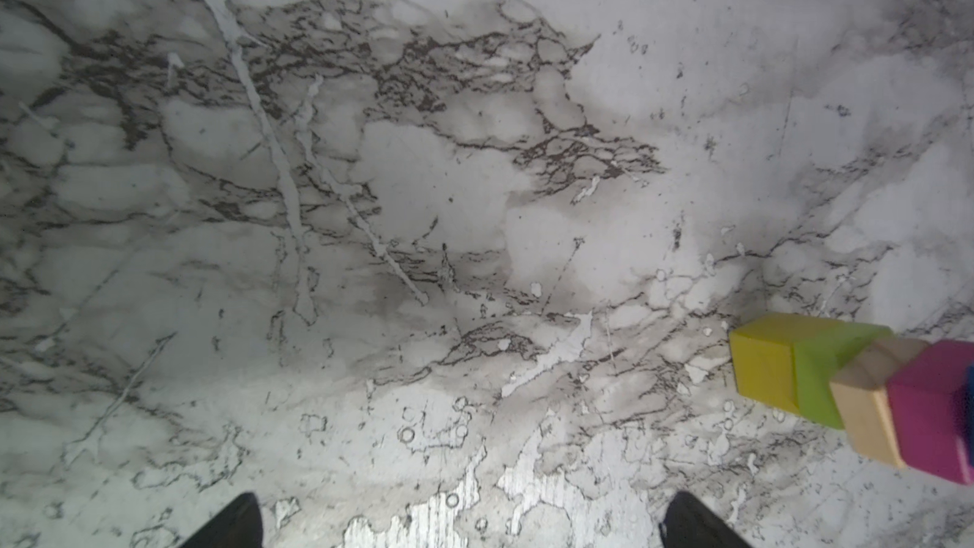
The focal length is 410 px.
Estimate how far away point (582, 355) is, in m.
0.170
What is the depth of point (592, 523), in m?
0.174
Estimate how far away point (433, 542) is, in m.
0.155
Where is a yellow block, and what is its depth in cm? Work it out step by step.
Position in the image: (763, 341)
Opposite edges: (759, 401), (790, 314)
Apparent size = sqrt((790 - 759)^2 + (401 - 314)^2) = 92 px
Actual size ≈ 3.9 cm
Distance from the camera = focal length * actual size / apparent size = 410 * 3.9 / 92 = 17.4 cm
